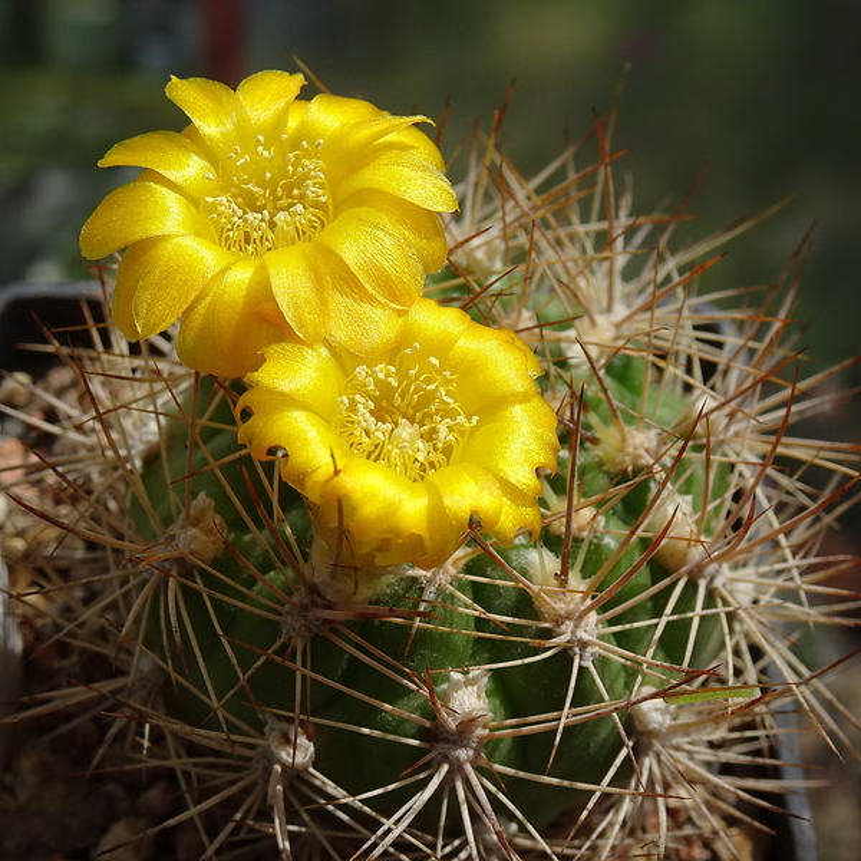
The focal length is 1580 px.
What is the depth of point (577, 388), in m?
0.17
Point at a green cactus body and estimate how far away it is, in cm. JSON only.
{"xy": [429, 624], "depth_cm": 15.2}
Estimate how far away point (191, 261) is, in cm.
14.4
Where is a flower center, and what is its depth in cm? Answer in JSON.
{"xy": [403, 415], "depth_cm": 14.9}
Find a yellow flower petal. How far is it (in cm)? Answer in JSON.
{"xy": [138, 218], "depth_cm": 14.7}
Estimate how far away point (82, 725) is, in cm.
19.1
